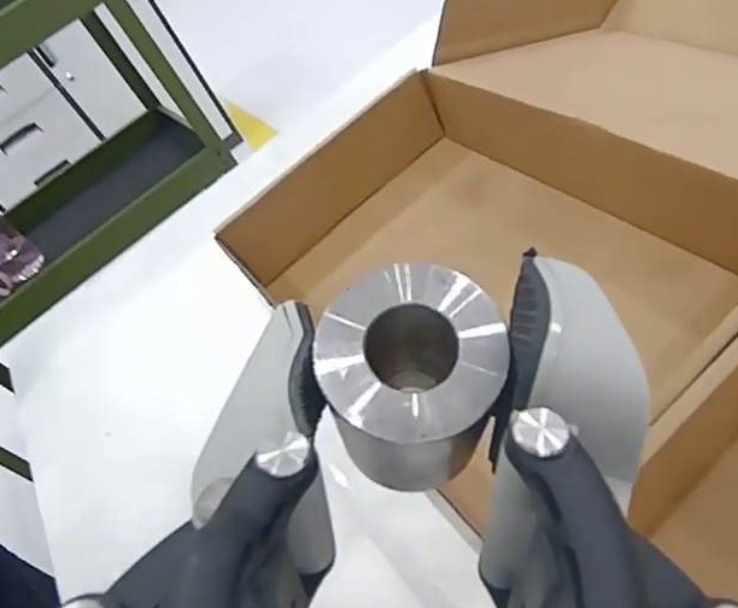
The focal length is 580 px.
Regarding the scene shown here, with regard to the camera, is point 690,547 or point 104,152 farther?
point 104,152

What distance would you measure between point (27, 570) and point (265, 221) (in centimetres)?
76.0

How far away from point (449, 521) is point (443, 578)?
2.8 centimetres

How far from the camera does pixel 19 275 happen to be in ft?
3.656

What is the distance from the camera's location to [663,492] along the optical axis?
0.763 feet

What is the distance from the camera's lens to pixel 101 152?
51.00 inches

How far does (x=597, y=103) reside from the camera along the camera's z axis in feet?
1.163

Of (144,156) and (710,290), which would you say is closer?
(710,290)

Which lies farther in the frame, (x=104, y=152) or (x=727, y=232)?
(x=104, y=152)

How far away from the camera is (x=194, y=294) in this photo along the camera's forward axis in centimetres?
52.3

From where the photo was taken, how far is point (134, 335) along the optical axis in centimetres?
52.5

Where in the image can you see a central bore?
[411, 385]

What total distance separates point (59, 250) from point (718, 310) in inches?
45.03

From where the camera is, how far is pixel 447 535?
0.298m

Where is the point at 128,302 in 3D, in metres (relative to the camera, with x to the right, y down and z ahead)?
(-0.228, 0.000, 0.561)

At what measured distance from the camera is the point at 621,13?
0.513 m

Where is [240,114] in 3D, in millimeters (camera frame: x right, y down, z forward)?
(-533, -755, 2375)

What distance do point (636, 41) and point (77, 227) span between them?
3.444 ft
